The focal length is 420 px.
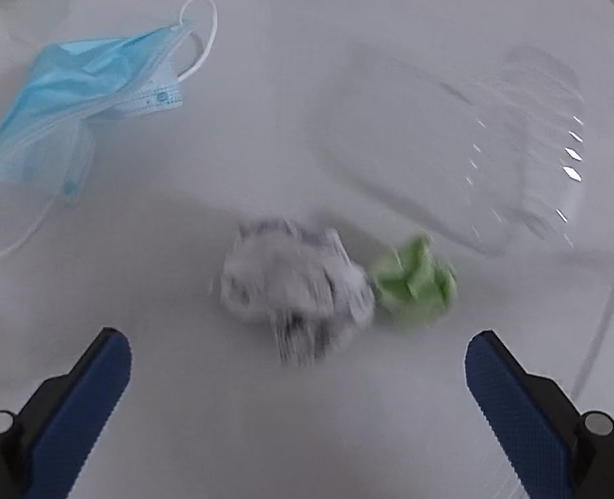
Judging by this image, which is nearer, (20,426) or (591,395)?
(20,426)

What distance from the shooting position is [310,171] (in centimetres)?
22.8

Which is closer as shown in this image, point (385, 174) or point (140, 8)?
point (385, 174)

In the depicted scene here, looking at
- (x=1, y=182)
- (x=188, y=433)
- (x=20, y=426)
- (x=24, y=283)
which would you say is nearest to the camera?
(x=20, y=426)

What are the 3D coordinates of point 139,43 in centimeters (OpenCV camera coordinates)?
(-9.8, -12.0, 20.9)

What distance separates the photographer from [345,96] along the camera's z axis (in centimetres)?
25.3

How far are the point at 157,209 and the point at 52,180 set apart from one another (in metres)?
0.064

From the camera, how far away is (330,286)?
0.153 metres

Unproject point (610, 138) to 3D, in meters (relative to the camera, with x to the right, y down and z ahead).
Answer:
(0.238, -0.082, 0.254)

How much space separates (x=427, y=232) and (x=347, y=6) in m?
0.206

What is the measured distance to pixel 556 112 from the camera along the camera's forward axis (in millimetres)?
260

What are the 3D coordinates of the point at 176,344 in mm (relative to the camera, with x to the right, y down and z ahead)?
(-61, 45, 186)

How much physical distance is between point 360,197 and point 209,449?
0.484ft

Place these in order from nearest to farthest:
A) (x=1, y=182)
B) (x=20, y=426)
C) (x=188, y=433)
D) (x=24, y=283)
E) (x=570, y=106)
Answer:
(x=20, y=426) < (x=188, y=433) < (x=24, y=283) < (x=1, y=182) < (x=570, y=106)

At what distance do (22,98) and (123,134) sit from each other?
0.243ft

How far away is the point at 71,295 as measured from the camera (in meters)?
0.193

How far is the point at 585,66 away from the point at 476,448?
333mm

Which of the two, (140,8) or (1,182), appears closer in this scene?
(1,182)

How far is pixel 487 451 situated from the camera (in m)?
0.169

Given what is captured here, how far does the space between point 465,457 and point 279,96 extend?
9.07 inches

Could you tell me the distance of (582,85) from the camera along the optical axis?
27.7 centimetres

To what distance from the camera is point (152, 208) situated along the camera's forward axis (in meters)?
0.215

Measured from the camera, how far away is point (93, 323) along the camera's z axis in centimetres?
18.8
